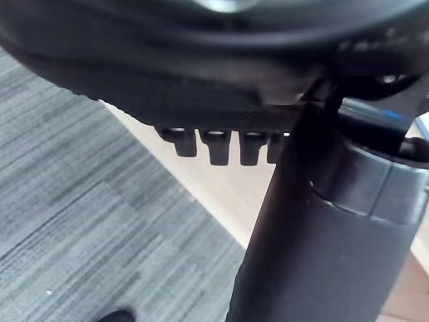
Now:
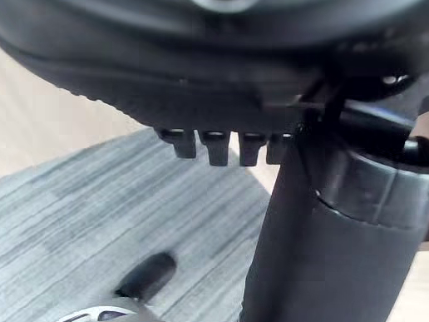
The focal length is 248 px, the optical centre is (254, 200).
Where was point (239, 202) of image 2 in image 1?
[89, 140]
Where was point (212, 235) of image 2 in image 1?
[51, 178]
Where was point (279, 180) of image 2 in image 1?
on the gripper
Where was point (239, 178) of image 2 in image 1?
[87, 111]
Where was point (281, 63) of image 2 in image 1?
on the gripper
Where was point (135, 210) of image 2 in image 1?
out of view
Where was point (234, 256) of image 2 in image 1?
[85, 202]
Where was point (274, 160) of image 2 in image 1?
on the gripper
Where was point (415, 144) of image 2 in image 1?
on the gripper
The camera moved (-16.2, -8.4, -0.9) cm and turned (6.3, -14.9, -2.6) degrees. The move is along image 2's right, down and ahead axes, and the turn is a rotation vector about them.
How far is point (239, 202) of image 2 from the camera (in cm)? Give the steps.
Same point in image 1: (89, 140)
Lens distortion: small
Corrected for the turn = (89, 140) rotated by (-6.3, 14.9, 2.6) degrees = (174, 169)
Disparity in x = 174 - 239 = -65 px
Pixels from centre = 174 - 254 = -80 px
Depth = (focal length * move right - pixels from centre * move ahead) / disparity = (248 * (-16.2) - (-80) * (-0.9)) / (-65) = (-4017.6 - 72) / (-65) = -4089.6 / (-65) = 62.9 cm
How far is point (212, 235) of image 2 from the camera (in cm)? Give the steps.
Same point in image 1: (51, 178)
Lens distortion: small
Corrected for the turn = (51, 178) rotated by (-6.3, 14.9, 2.6) degrees = (143, 200)
Disparity in x = 143 - 212 = -69 px
Pixels from centre = 143 - 254 = -111 px
Depth = (focal length * move right - pixels from centre * move ahead) / disparity = (248 * (-16.2) - (-111) * (-0.9)) / (-69) = (-4017.6 - 99.9) / (-69) = -4117.5 / (-69) = 59.7 cm
